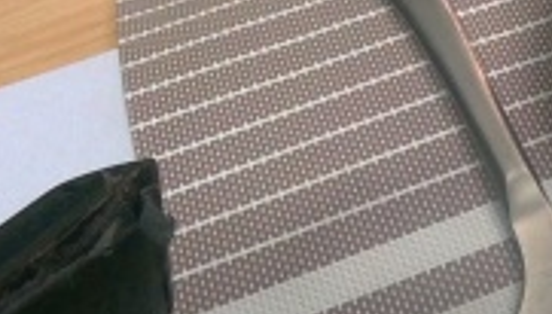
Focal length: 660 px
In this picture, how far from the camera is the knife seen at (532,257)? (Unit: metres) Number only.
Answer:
0.153
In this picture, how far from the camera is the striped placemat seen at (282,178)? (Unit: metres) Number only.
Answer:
0.188
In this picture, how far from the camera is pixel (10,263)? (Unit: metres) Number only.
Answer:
0.073
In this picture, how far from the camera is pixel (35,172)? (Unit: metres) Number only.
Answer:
0.213
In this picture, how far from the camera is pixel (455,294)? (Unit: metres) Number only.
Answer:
0.156
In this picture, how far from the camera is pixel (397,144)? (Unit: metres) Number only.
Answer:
0.183
